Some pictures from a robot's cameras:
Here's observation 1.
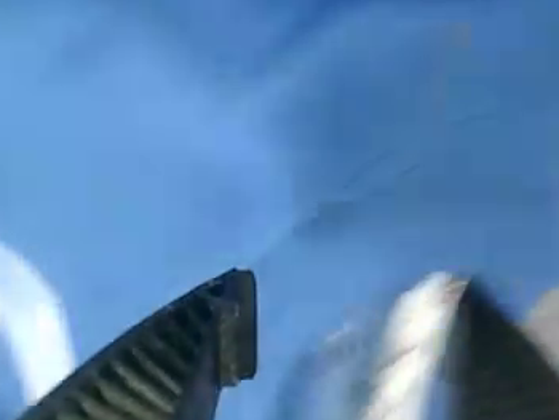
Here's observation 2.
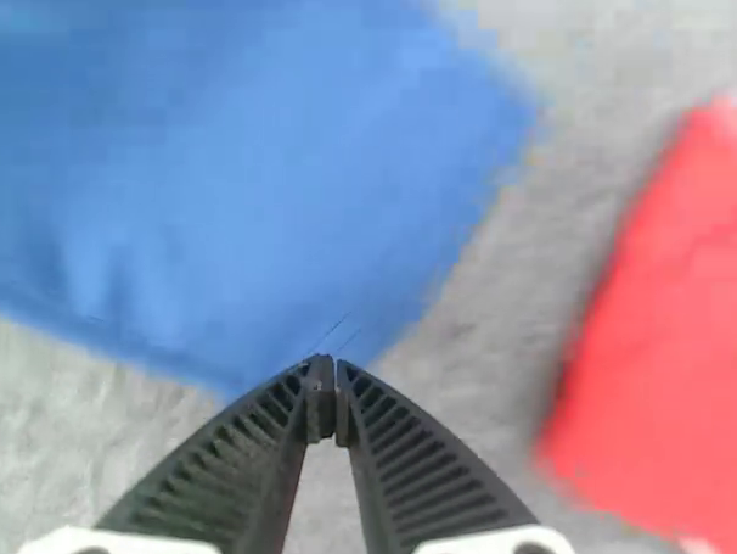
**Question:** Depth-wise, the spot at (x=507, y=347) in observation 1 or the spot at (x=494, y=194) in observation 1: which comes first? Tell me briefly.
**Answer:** The spot at (x=507, y=347) in observation 1 is nearer the lens.

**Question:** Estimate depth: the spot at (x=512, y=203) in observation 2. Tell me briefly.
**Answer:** About 8.0 inches.

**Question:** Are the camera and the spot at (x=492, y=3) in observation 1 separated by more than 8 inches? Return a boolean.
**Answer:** False

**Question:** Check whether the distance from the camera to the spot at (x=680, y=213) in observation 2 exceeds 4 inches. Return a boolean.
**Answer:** True

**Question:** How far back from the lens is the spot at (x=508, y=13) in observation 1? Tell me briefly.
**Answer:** Maybe 4.8 inches.

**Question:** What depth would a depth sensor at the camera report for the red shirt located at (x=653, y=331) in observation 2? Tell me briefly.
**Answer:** About 7.7 inches from the camera.

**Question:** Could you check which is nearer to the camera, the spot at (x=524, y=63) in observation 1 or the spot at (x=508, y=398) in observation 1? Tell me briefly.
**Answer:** The spot at (x=508, y=398) in observation 1 is in front.

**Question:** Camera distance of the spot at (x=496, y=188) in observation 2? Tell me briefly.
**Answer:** Around 7.9 inches.

